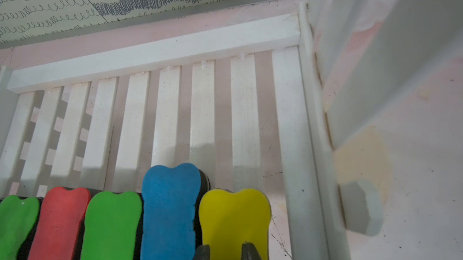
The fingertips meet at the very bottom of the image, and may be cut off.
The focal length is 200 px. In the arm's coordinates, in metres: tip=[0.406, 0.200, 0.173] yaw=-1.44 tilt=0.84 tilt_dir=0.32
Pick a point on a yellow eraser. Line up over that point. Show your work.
Yellow eraser: at (234, 215)
Where the gripper would land: (224, 254)
Offset right in the picture ≈ 0.004 m
Offset up in the picture ≈ 0.018 m
Picture right, in the arm's axes = (cos(yaw), sin(yaw)) = (cos(-1.44), sin(-1.44)) = (0.130, -0.991)
Picture up, in the arm's axes = (-sin(yaw), cos(yaw)) = (0.991, 0.130)
Move = offset right * picture right + offset up * picture up = 0.004 * (0.130, -0.991) + 0.018 * (0.991, 0.130) = (0.018, -0.002) m
New position = tip + move = (0.406, 0.200) + (0.018, -0.002) = (0.424, 0.198) m
Length of the move = sqrt(0.018^2 + (-0.002)^2) = 0.018 m
Already lined up (within 0.02 m)? 0.018 < 0.02, so yes
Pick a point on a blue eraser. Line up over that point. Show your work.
Blue eraser: at (170, 215)
Where the gripper would land: (224, 254)
Offset right in the picture ≈ -0.032 m
Offset up in the picture ≈ 0.017 m
Picture right, in the arm's axes = (cos(yaw), sin(yaw)) = (cos(-1.44), sin(-1.44)) = (0.130, -0.991)
Picture up, in the arm's axes = (-sin(yaw), cos(yaw)) = (0.991, 0.130)
Move = offset right * picture right + offset up * picture up = -0.032 * (0.130, -0.991) + 0.017 * (0.991, 0.130) = (0.013, 0.034) m
New position = tip + move = (0.406, 0.200) + (0.013, 0.034) = (0.419, 0.234) m
Length of the move = sqrt(0.013^2 + 0.034^2) = 0.036 m
Already lined up (within 0.02 m)? 0.036 >= 0.02, so no
